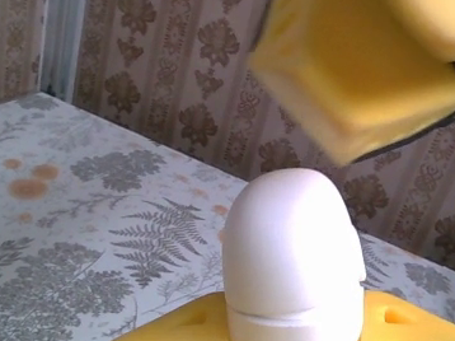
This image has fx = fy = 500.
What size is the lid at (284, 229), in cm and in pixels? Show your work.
Real size ~ 2.1 cm
Endpoints: (274, 171), (300, 310)
Size in pixels = sqrt((300 - 274)**2 + (310 - 171)**2) = 141 px
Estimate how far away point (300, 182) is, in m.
0.074
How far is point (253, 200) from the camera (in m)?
0.072
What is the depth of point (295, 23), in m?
0.093
